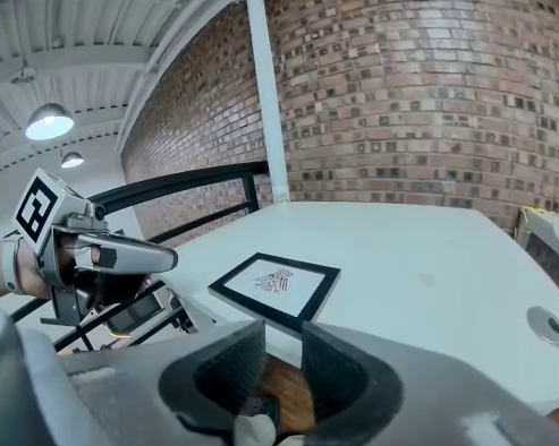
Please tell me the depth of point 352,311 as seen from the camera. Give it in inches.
6.5 inches or so.
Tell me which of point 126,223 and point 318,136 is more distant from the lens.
Point 126,223 is more distant.
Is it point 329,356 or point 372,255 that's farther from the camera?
Farther: point 372,255
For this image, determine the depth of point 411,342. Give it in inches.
It's about 4.4 inches away.
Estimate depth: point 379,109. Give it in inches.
Roughly 25.4 inches from the viewpoint.
